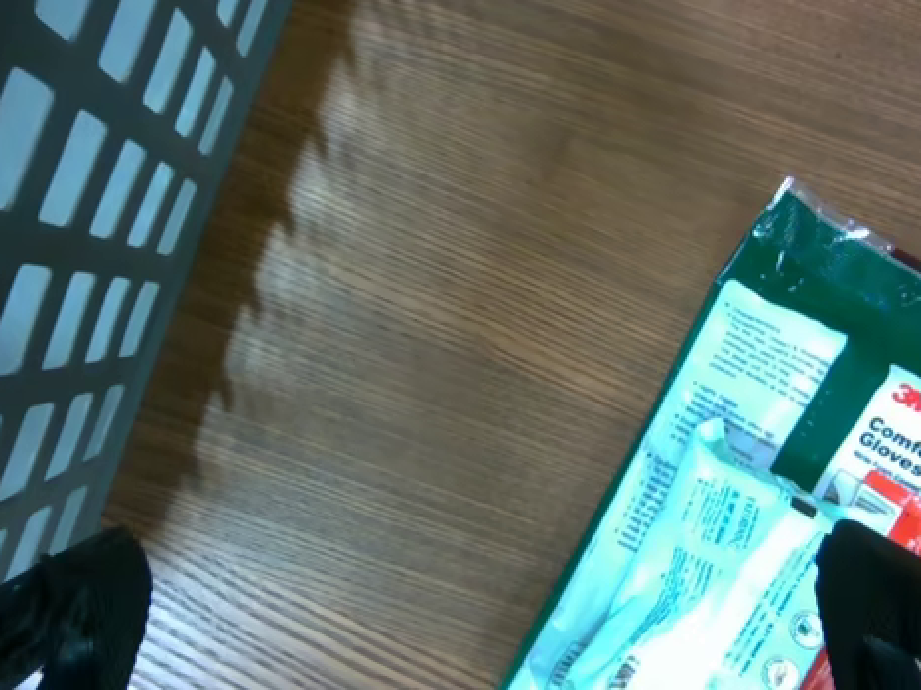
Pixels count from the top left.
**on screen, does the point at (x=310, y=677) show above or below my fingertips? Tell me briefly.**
In the image, the point at (x=310, y=677) is below the fingertips.

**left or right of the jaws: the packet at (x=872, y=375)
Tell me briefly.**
Right, judging by the image.

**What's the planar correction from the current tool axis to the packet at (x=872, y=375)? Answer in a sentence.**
Move 15.4 centimetres to the right and 5.3 centimetres down.

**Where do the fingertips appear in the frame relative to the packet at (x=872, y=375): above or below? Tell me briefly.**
In the frame, the fingertips are below the packet at (x=872, y=375).

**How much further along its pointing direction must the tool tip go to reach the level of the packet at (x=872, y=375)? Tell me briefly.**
14.9 centimetres more.

